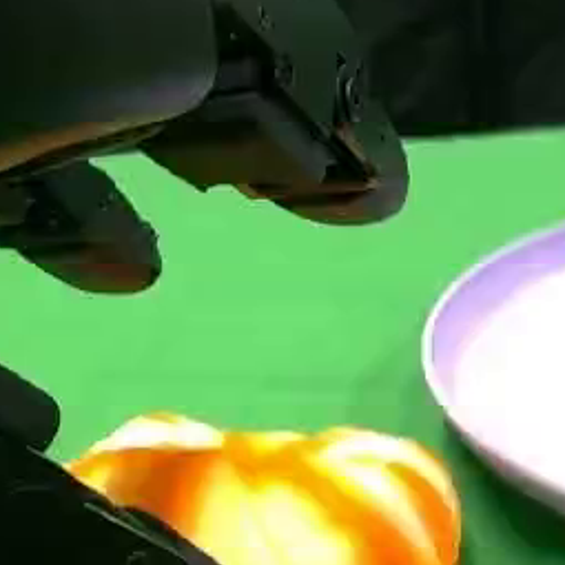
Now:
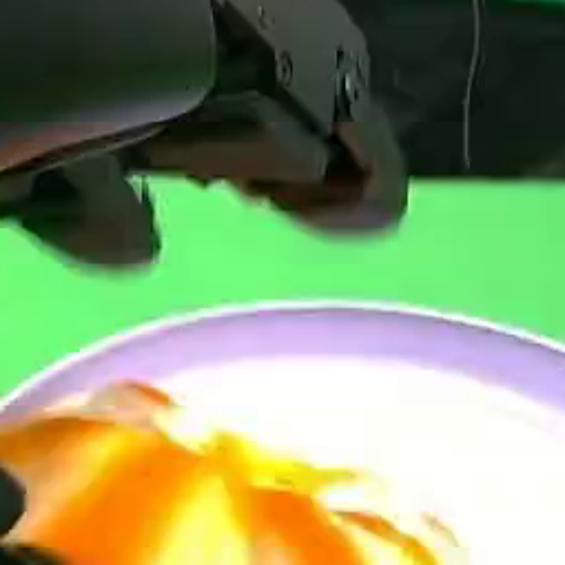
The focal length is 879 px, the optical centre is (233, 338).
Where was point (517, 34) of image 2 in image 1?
out of view
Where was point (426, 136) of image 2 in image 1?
out of view
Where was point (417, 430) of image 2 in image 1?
out of view
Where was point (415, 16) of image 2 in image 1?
out of view
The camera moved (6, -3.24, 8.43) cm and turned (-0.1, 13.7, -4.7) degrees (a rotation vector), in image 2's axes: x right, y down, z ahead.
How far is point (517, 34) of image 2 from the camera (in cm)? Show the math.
In image 1: out of view, so can't triangulate
Depth by eye ~ 84.0 cm
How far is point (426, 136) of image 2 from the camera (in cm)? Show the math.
In image 1: out of view, so can't triangulate
Depth by eye ~ 89.4 cm
